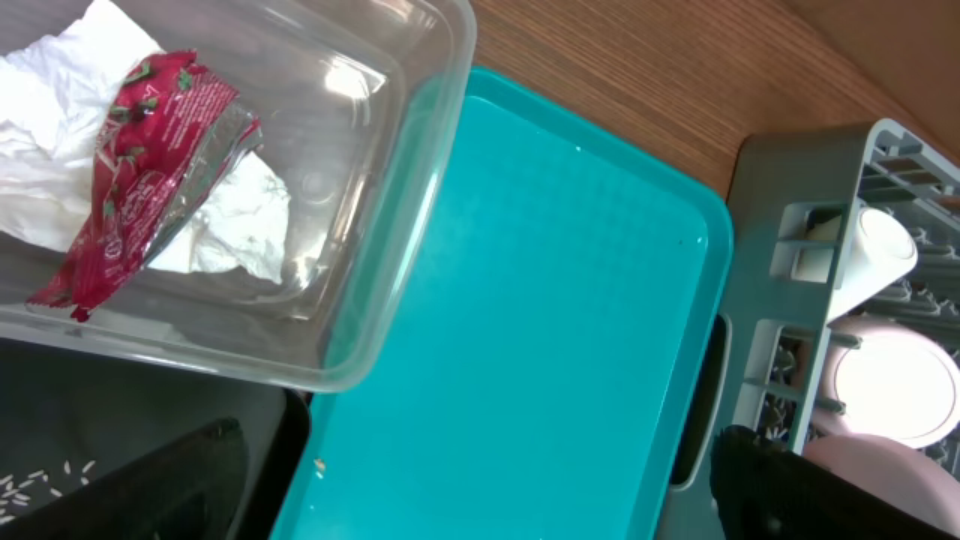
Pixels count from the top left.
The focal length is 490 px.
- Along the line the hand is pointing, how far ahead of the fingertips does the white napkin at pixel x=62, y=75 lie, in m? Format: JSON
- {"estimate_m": 0.161}
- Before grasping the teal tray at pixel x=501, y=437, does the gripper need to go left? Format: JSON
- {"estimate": false}
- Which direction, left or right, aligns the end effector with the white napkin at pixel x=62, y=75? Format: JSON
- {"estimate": "left"}
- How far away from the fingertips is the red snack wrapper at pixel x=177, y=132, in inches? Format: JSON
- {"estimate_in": 7.9}
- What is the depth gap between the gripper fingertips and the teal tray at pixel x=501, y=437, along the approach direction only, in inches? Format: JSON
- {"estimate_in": 7.8}
